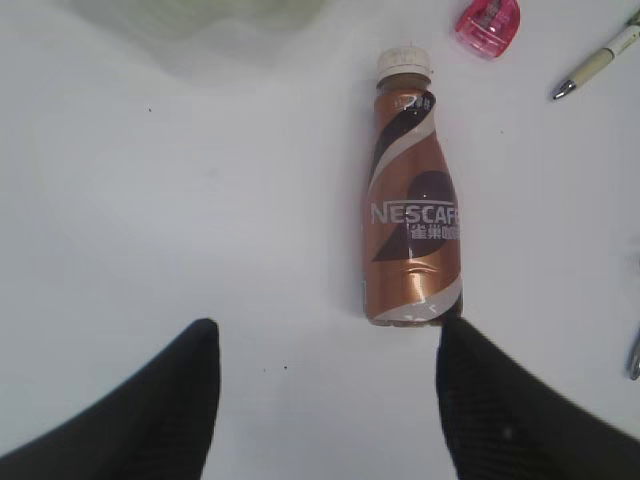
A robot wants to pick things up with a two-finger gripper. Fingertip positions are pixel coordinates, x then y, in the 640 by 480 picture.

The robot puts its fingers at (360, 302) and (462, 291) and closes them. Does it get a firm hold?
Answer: No

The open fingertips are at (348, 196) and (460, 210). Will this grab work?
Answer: Yes

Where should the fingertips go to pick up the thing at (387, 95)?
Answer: [[344, 186], [456, 187]]

